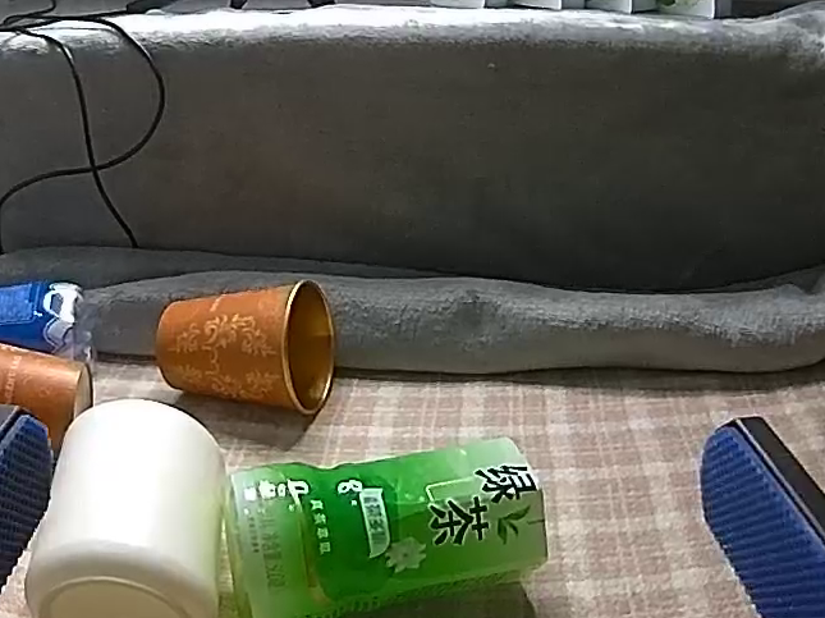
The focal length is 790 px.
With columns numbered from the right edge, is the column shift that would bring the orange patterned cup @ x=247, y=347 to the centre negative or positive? negative
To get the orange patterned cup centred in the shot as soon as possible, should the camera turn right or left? left
